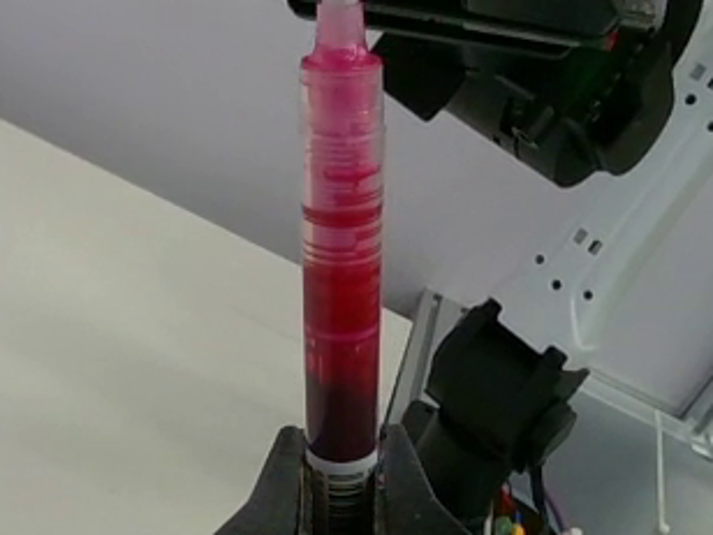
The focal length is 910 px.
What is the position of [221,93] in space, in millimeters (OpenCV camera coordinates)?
(-124, -158, 845)

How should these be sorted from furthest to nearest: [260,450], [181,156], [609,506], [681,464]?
1. [181,156]
2. [681,464]
3. [609,506]
4. [260,450]

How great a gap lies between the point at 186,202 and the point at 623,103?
2.193ft

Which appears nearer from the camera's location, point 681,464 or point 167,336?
point 167,336

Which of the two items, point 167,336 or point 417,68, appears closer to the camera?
point 417,68

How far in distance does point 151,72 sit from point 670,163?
1.713 ft

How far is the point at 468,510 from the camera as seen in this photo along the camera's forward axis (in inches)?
22.43

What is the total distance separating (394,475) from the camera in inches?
4.62

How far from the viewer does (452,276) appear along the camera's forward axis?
0.882 meters

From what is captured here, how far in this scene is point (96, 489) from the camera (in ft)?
1.625

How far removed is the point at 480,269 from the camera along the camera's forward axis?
87.4 centimetres

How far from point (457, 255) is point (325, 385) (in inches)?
30.28

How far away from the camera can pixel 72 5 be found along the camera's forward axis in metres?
0.837

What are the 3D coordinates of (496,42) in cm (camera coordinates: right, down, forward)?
(2.1, -3.3, 13.8)

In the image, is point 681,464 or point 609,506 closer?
point 609,506

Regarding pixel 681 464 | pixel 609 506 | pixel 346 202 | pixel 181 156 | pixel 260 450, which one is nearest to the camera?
pixel 346 202

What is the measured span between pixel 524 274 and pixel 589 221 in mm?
47

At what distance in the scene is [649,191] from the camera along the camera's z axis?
19.34 inches

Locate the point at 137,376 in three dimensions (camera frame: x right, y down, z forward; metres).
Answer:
(-0.143, 0.072, 0.592)

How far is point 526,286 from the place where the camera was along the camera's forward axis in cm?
51.9

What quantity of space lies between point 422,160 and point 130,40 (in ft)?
0.942

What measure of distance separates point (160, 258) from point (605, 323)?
372 millimetres

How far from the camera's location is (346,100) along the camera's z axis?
3.79 inches
